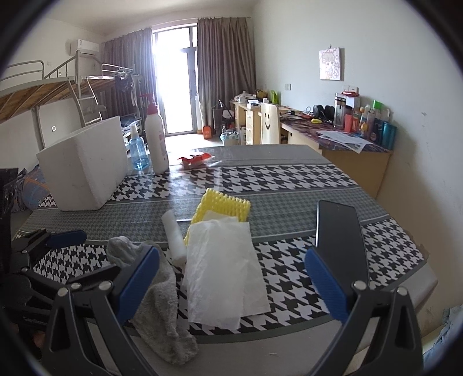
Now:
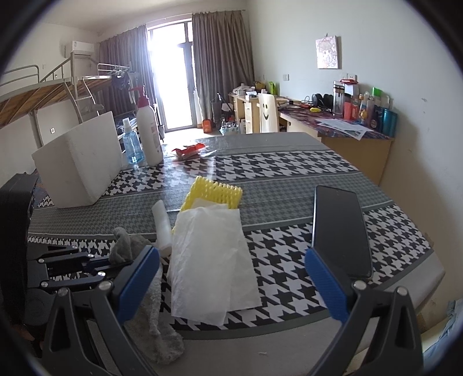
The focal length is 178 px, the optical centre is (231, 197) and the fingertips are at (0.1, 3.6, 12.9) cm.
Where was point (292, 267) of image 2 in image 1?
[297, 277]
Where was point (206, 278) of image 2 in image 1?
[222, 287]
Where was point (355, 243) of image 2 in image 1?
[354, 252]
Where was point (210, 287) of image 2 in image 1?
[225, 294]
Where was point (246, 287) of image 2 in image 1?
[257, 294]
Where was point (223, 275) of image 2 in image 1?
[236, 283]
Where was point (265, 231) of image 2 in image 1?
[272, 243]
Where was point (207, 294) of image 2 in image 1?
[223, 301]
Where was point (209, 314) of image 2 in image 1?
[225, 319]
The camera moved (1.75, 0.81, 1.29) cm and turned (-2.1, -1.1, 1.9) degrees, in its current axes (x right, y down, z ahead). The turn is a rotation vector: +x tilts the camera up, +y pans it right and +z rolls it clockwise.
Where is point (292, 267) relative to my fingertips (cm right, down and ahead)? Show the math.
In image 1: (297, 277)
Lens distortion: too large to triangulate
Depth ≈ 16.3 cm
Right of the camera ≈ 6.2 cm
Down from the camera ≈ 7.2 cm
Offset = (right, down, depth) − fingertips = (6.2, 7.2, 16.3) − (0.1, 3.6, 12.9) = (6.1, 3.6, 3.4) cm
Between the fingers? no
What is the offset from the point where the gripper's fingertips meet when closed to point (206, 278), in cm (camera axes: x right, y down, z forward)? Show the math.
In image 1: (222, 287)
Lens distortion: small
Corrected for the turn = (222, 287) rotated by (2.1, 1.1, -1.9) degrees = (228, 279)
Parallax in x = 228 − 206 = 22 px
Pixels from centre = 228 − 231 = -3 px
Depth = (focal length × move right − pixels from centre × move ahead) ÷ parallax = (178 × 1.75 − (-3) × 1.29) ÷ 22 = (311.5 − (-3.87)) ÷ 22 = 315.37 ÷ 22 = 14.3 cm
Right of the camera ≈ -2.2 cm
Down from the camera ≈ 7.2 cm
Offset = (right, down, depth) − fingertips = (-2.2, 7.2, 14.3) − (0.1, 3.6, 12.9) = (-2.3, 3.6, 1.4) cm
Between the fingers? no
